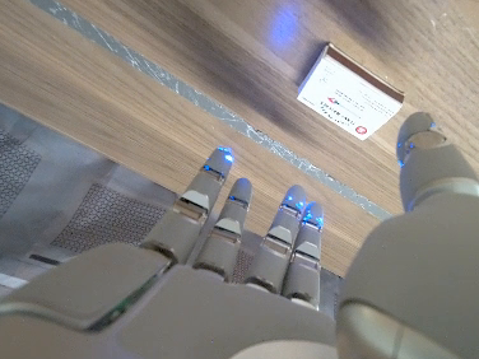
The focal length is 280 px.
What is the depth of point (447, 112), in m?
0.169
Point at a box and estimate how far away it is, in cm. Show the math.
Position in the image: (344, 93)
Endpoints: (311, 70), (386, 120)
Apparent size = √((386 - 311)² + (120 - 70)²) = 90 px
Actual size ≈ 5.3 cm
Depth = focal length · actual size / apparent size = 280 · 5.3 / 90 = 16.5 cm
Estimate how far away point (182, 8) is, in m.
0.166
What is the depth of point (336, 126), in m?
0.210
